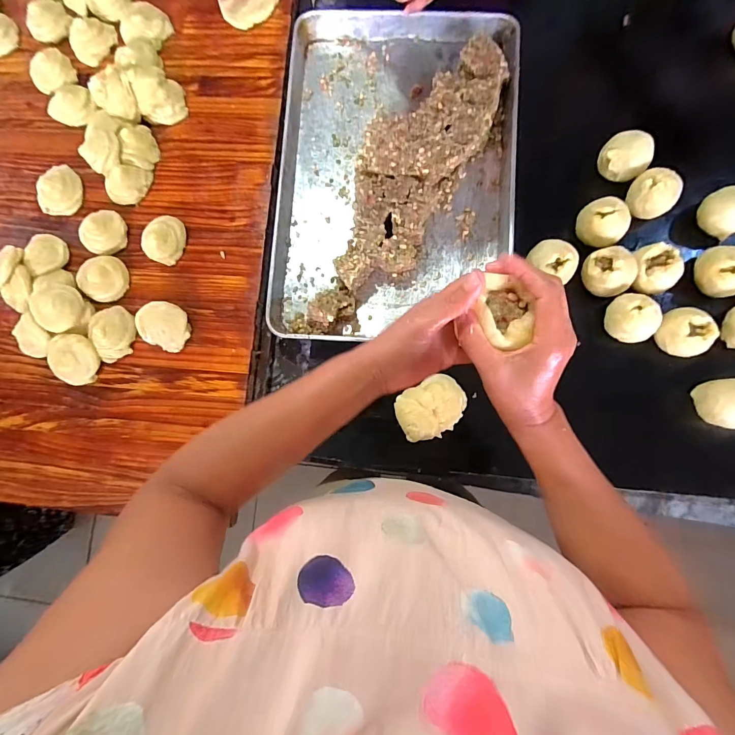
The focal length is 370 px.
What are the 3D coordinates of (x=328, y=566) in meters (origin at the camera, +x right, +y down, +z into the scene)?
(-0.026, 0.129, 0.240)

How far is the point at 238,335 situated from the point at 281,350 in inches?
3.19

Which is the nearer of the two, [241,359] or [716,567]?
[241,359]

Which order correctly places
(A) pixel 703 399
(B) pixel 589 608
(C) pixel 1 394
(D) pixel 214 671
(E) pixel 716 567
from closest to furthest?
(D) pixel 214 671 → (B) pixel 589 608 → (A) pixel 703 399 → (C) pixel 1 394 → (E) pixel 716 567

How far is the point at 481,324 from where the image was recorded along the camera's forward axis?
0.977 feet

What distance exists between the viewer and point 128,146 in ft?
2.16

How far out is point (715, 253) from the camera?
597 millimetres

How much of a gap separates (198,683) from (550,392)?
0.31m

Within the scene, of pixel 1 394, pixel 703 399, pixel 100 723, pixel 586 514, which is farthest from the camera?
pixel 1 394

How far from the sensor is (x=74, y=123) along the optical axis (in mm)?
696

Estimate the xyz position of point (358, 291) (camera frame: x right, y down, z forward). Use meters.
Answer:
(-0.017, -0.136, 0.661)

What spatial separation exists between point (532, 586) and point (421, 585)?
7.7 cm

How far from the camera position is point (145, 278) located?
657 millimetres

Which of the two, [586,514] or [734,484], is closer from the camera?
[586,514]

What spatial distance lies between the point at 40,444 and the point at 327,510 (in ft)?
2.06

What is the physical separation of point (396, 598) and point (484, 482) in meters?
0.47

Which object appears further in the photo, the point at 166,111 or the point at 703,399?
the point at 166,111

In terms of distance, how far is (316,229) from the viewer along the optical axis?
2.260 ft

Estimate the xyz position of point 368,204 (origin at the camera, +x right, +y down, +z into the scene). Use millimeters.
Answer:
(2, -274, 623)

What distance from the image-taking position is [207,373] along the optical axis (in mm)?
635

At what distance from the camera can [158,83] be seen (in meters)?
0.67

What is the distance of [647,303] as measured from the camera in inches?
22.76

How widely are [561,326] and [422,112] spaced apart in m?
0.54
